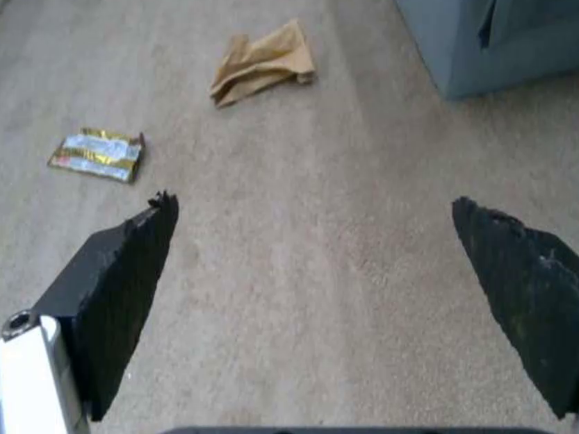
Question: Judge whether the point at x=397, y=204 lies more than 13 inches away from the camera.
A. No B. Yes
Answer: B

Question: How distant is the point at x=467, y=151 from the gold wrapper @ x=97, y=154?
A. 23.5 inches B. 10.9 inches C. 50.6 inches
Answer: A

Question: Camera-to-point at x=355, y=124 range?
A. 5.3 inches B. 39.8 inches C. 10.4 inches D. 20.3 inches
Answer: D

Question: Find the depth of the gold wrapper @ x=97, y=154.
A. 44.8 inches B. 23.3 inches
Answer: B

